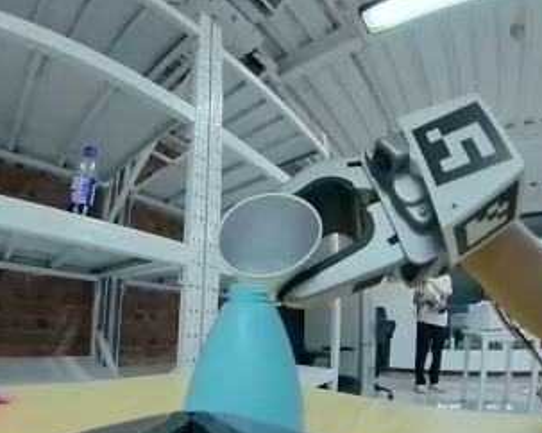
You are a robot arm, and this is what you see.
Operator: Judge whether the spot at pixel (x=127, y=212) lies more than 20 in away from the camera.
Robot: Yes.
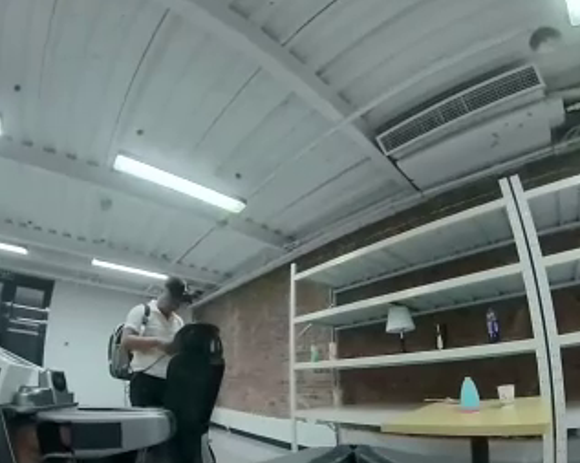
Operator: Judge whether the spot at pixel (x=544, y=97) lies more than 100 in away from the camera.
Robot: No.
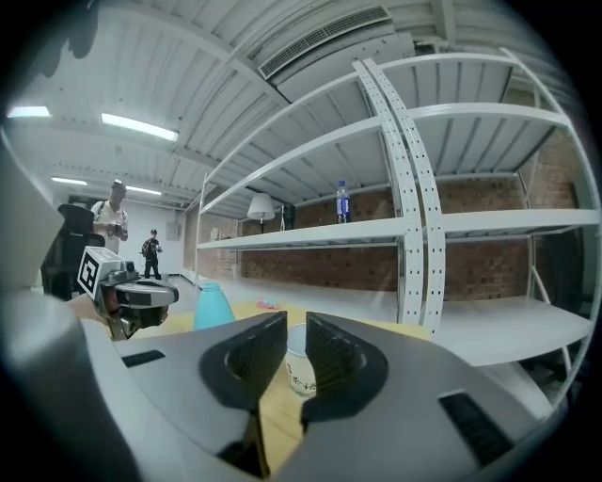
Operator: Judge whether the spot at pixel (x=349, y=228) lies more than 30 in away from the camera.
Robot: No.
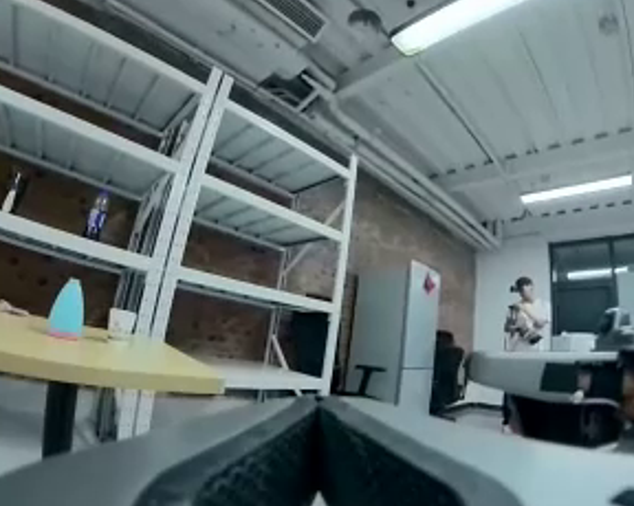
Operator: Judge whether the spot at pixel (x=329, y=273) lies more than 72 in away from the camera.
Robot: Yes.
